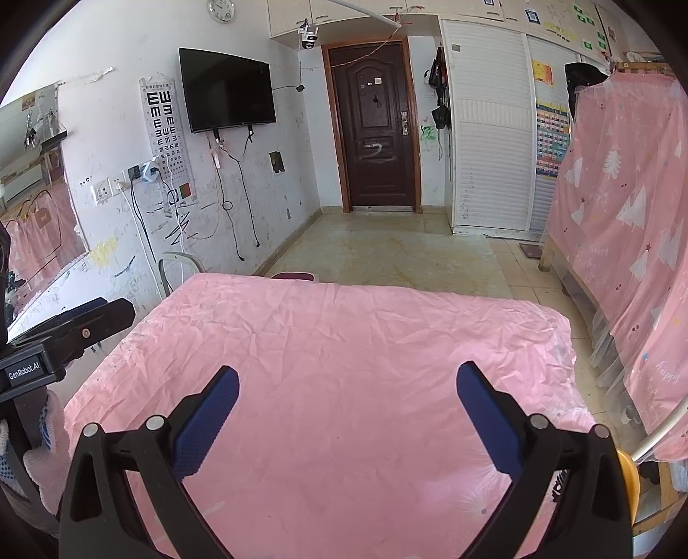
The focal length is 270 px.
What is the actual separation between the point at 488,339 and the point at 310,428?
0.615 ft

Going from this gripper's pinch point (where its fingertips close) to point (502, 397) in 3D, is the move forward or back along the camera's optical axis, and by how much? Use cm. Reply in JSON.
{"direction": "back", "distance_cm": 5.4}

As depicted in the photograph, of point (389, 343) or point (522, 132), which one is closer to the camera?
point (389, 343)

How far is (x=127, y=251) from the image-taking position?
0.849 m

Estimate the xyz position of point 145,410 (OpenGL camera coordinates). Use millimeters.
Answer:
(-208, -123, -197)

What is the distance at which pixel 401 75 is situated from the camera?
6.475ft

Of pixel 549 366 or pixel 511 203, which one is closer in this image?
pixel 549 366

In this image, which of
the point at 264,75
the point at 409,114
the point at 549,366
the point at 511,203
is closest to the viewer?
the point at 549,366

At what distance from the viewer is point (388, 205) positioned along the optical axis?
2858 millimetres

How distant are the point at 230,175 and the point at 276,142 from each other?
0.737 meters

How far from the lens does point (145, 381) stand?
23.1 centimetres

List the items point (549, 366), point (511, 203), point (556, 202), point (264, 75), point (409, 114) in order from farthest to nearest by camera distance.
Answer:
point (409, 114), point (511, 203), point (264, 75), point (556, 202), point (549, 366)

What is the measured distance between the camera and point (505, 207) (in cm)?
196.0

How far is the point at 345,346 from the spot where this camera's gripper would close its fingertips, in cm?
13.8

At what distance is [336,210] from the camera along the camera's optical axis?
9.901ft

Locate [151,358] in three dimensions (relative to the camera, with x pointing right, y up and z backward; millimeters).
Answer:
(-249, -84, -264)

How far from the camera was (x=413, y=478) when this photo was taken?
0.143 m

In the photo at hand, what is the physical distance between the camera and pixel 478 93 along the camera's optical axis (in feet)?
4.760

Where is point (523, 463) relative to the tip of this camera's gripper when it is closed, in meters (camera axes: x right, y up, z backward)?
(0.048, -0.011, 0.080)

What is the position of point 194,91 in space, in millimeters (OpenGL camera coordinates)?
(-814, 1092, -932)

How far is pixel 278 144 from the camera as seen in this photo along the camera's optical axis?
197.3cm

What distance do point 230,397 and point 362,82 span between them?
3037 millimetres

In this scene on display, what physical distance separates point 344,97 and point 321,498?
3067mm

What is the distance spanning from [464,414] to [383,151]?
2878 mm

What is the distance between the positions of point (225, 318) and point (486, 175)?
230.8 cm

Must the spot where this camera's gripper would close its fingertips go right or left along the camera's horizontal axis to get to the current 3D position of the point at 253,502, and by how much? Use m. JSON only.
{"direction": "left", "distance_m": 0.066}

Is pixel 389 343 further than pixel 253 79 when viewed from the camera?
No
